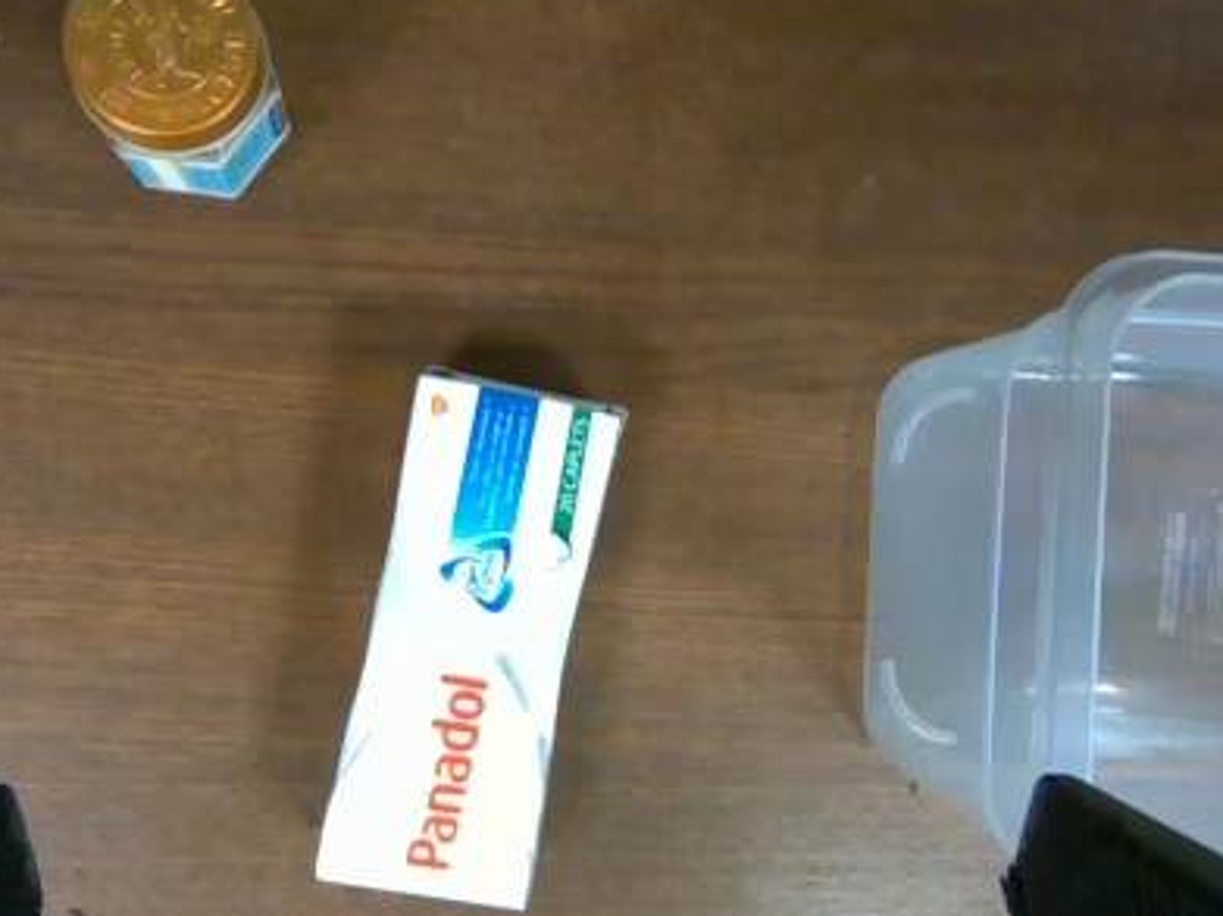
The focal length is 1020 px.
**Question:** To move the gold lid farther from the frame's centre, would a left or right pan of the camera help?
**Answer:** right

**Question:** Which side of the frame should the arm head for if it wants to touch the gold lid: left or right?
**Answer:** left

